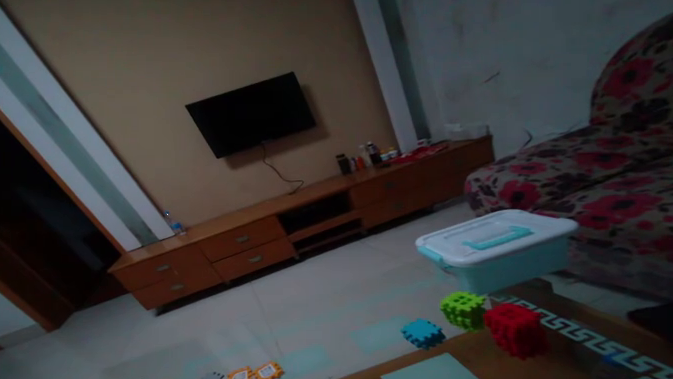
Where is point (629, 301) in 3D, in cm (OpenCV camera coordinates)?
(86.9, 45.4, 102.6)

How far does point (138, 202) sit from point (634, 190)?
228.0 centimetres

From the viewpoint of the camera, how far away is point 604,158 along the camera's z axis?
131.2 cm

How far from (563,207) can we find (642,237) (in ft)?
0.745

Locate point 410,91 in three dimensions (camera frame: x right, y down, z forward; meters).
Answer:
(0.492, -0.884, 2.676)

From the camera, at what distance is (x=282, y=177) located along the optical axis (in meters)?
2.298

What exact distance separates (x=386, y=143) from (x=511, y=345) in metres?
2.440

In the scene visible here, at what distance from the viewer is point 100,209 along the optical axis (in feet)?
6.004

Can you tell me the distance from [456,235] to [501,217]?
4.91 inches

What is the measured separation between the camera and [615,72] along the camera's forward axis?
57.98 inches

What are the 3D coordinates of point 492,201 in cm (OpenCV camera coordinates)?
(56.5, 7.5, 130.2)

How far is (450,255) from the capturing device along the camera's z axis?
2.118 ft

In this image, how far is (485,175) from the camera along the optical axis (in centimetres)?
131.9

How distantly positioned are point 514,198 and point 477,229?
21.75 inches

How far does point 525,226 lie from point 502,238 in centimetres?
8.3

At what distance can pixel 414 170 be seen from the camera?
221.7 centimetres

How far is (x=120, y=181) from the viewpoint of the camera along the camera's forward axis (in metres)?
1.878

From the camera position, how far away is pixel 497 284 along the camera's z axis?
66.4 centimetres
